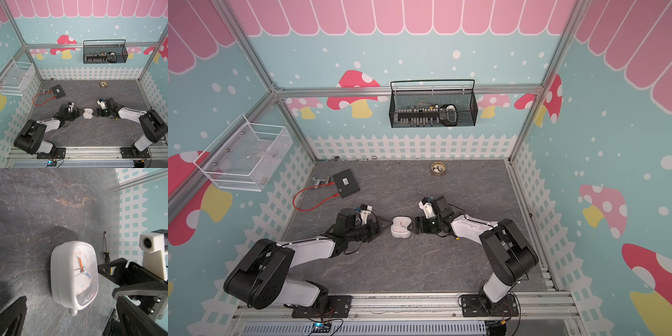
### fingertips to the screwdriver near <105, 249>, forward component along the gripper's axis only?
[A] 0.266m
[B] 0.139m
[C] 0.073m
[A] 0.266m

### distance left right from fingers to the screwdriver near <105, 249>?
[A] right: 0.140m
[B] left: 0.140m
[A] right: 0.140m

